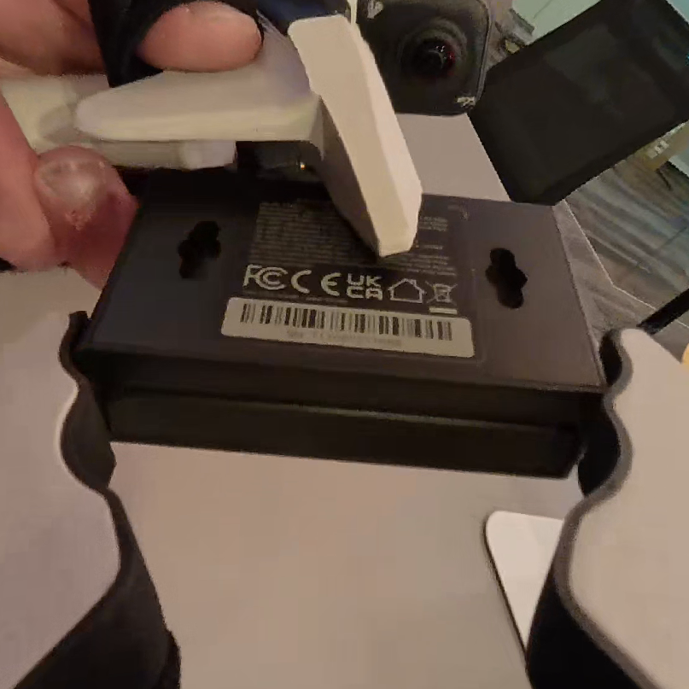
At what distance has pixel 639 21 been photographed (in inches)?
54.57

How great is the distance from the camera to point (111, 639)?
67 millimetres

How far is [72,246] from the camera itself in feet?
0.580

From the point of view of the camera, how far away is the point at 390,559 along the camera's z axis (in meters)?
0.405

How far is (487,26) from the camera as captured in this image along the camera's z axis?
23.7 centimetres

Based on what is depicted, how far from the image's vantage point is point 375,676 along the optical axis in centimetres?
34.6
